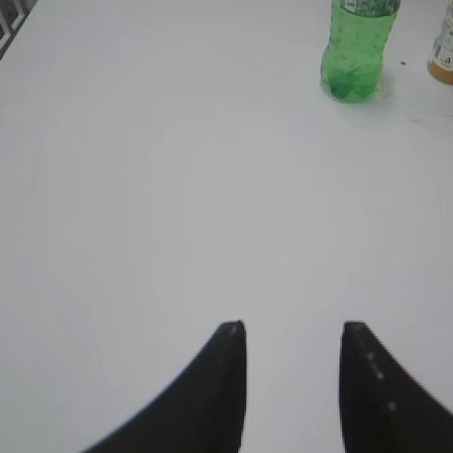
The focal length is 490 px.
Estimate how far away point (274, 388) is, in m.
0.296
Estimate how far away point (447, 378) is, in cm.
30.9
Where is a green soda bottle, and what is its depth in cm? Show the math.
Location: (361, 22)
Edge pixels: (329, 43), (382, 52)
Apparent span = √((382 − 329)² + (52 − 43)²) = 54 px
True span ≈ 4.8 cm
Depth = focal length × true span ÷ apparent span = 490 × 4.8 ÷ 54 = 43.6 cm
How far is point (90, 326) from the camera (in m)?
0.313
